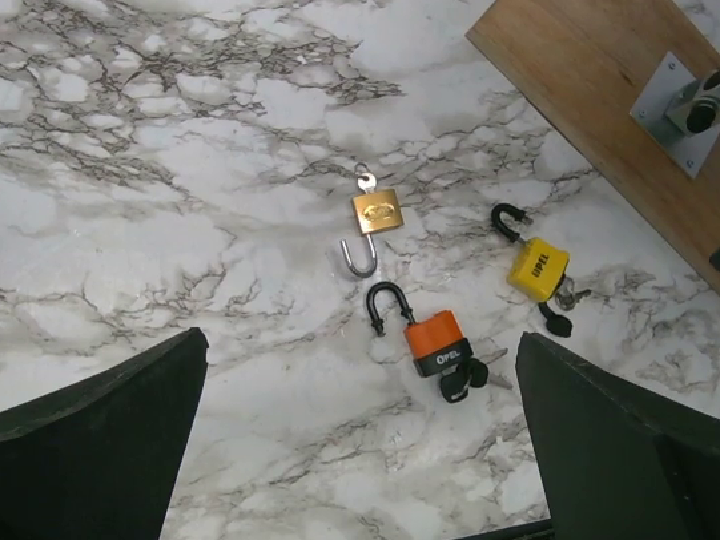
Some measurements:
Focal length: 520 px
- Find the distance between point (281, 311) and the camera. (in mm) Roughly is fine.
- 399mm
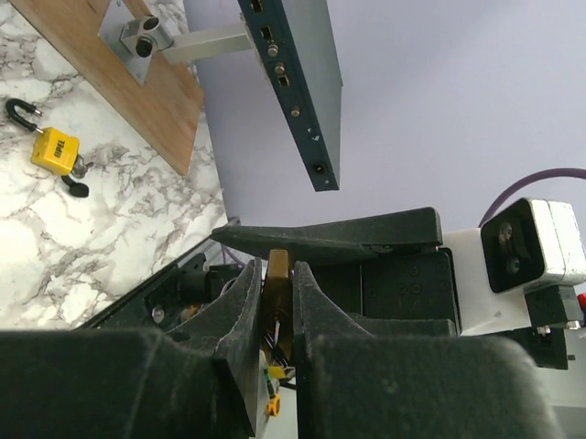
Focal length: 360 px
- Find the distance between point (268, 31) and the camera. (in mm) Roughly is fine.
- 367mm
